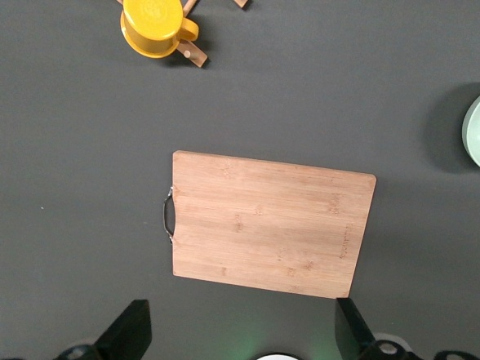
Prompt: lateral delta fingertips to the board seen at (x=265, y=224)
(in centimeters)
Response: Close to 1.3 cm right.

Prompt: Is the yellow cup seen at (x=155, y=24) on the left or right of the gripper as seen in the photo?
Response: I'm going with left.

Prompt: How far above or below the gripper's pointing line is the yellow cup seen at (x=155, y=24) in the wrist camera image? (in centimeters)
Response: Looks like 24.7 cm up.

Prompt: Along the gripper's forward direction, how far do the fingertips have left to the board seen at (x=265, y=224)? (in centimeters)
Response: 38.1 cm from the fingertips.

